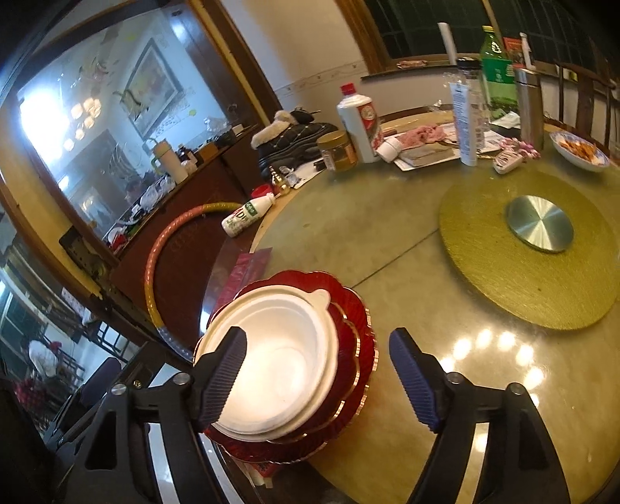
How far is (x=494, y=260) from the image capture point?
0.761ft

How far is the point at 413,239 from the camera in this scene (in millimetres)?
334

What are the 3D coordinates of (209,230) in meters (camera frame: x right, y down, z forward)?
(-0.562, -0.187, 1.150)

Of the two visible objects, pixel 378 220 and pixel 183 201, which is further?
pixel 183 201

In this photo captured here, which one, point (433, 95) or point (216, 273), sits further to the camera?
point (433, 95)

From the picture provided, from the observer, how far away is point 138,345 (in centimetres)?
95.5

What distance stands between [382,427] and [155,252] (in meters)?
1.121

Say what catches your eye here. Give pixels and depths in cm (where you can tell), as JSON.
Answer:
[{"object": "metal hub", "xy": [539, 223]}, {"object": "jar", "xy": [337, 151], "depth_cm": 46.7}]

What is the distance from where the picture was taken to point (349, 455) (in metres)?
0.182

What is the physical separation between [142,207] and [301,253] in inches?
40.67

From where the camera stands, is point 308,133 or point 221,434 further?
point 308,133

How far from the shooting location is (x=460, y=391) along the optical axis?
0.203 ft

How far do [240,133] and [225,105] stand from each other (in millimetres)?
308

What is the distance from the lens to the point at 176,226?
1.005 metres

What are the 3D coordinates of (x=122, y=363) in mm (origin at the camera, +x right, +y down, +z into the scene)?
(-1942, 967, 1639)

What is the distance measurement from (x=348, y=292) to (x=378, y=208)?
0.787 ft

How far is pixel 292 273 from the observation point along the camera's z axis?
266 mm

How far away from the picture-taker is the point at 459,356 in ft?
0.675
